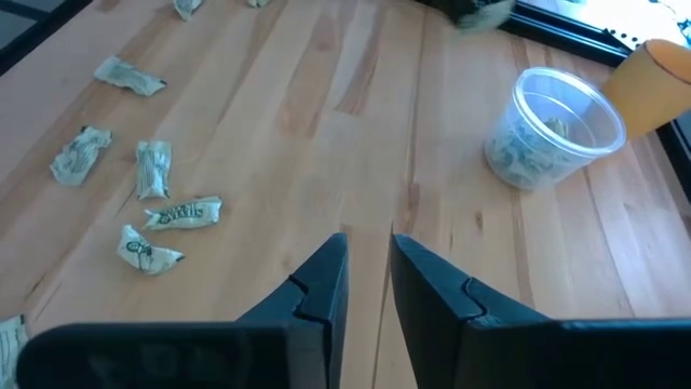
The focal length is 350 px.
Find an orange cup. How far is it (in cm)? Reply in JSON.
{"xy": [646, 88], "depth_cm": 37.9}
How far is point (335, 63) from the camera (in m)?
0.41
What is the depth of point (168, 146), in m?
0.30
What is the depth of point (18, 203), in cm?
24.8
